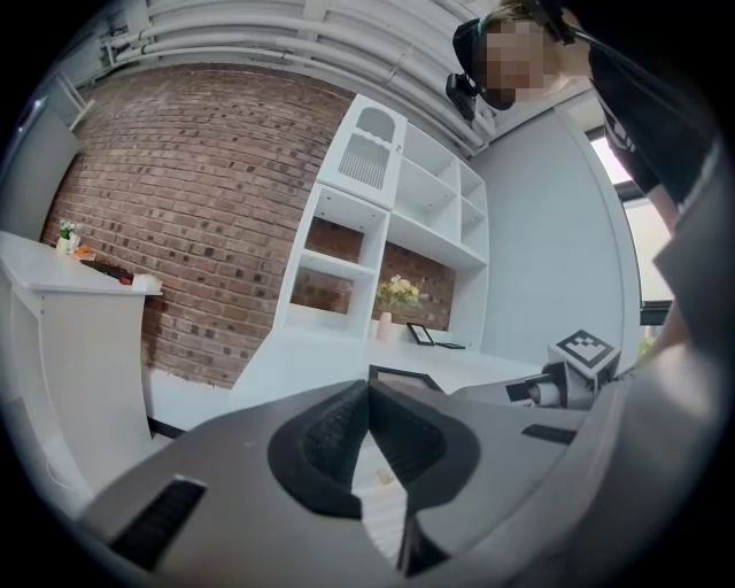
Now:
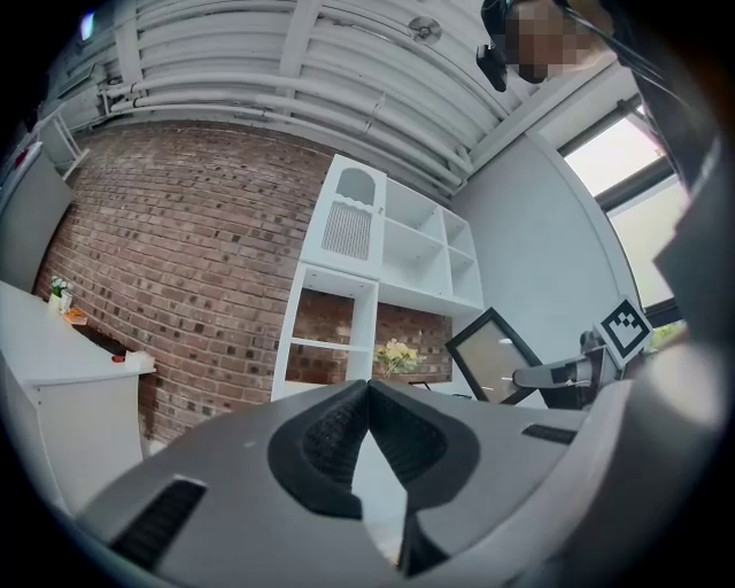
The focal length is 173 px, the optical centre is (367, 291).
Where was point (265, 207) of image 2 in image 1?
[282, 141]
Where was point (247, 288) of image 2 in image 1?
[259, 215]
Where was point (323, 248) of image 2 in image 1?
[339, 172]
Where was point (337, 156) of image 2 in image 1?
[358, 96]
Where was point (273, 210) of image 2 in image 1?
[290, 145]
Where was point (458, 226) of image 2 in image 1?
[474, 183]
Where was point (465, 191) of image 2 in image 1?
[486, 153]
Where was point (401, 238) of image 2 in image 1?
[415, 181]
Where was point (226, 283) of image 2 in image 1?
[239, 209]
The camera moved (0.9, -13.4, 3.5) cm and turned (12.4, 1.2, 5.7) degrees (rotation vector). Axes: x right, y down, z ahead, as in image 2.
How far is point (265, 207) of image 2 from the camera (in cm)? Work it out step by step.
Same point in image 1: (282, 141)
Lens distortion: too large to triangulate
Depth by eye ~ 83.8 cm
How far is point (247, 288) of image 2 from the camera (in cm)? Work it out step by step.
Same point in image 1: (259, 215)
Lens distortion: too large to triangulate
Depth by eye ~ 70.8 cm
